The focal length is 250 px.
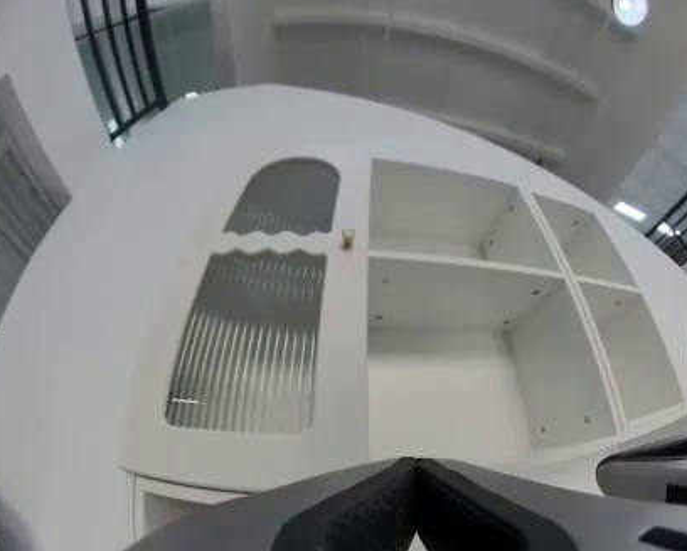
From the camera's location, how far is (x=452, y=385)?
0.484m

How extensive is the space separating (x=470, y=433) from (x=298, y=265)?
0.467 metres

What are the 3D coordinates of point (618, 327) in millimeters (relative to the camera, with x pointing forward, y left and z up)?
(405, -697, -97)

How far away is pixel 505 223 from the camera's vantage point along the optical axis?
2.037 ft

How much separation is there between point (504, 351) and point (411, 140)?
1.100 metres

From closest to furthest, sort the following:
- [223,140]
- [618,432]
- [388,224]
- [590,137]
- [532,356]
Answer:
[618,432] → [532,356] → [388,224] → [223,140] → [590,137]

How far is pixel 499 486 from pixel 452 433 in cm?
48.0

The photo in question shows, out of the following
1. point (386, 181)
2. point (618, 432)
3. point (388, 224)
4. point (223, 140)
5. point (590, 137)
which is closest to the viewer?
point (618, 432)

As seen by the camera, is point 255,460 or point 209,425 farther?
point 209,425

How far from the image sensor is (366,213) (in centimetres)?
44.1

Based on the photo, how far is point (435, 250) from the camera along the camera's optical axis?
73.8 centimetres

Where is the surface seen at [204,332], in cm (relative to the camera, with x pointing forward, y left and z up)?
(31.9, 18.1, -6.6)

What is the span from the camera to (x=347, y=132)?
1.236m

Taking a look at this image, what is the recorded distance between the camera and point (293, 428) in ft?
0.780

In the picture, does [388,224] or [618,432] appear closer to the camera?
[618,432]

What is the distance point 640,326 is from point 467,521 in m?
0.727

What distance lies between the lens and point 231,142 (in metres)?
1.194

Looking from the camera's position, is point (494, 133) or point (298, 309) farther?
point (494, 133)

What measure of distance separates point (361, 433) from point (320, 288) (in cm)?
19.0

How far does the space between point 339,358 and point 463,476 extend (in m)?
0.225

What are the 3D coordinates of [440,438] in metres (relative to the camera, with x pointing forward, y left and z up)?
(0.414, -0.184, -0.327)

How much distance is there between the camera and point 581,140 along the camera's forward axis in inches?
128.59

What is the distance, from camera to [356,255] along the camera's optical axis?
0.380 meters
